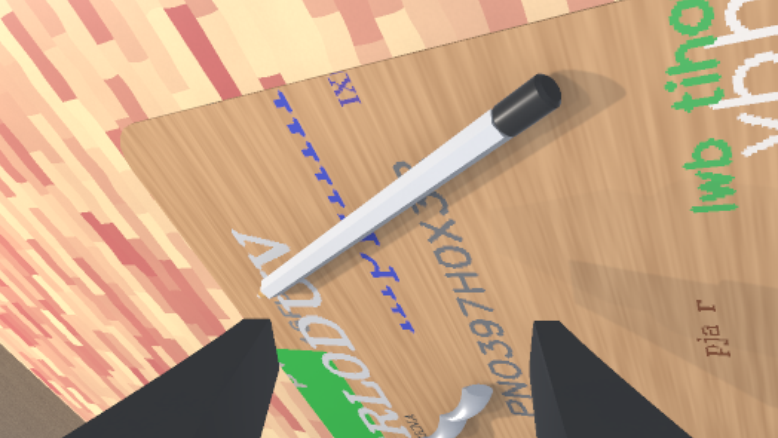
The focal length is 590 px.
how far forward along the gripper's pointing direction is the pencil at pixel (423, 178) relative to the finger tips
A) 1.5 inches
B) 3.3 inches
A

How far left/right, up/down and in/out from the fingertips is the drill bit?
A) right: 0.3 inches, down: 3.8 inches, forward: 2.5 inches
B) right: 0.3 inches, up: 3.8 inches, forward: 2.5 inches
A

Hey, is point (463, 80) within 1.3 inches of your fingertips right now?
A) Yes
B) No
B

